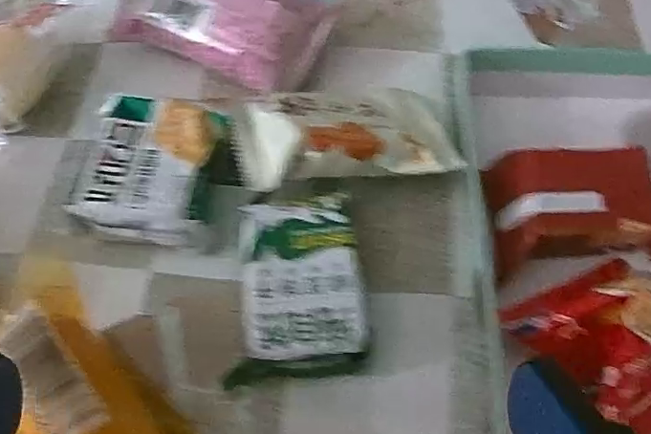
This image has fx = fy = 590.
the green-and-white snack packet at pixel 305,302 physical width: 4 centimeters
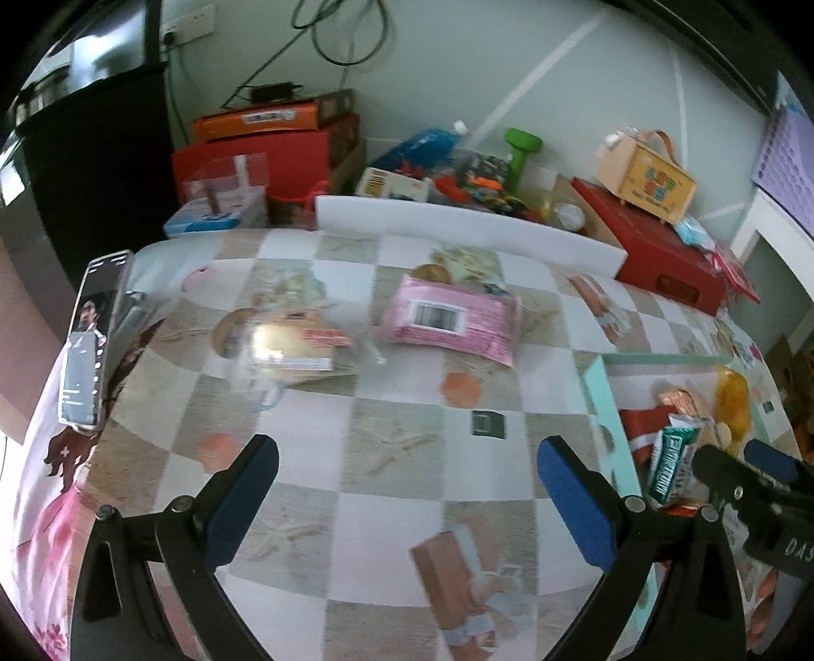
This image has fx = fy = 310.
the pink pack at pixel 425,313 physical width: 5 centimeters
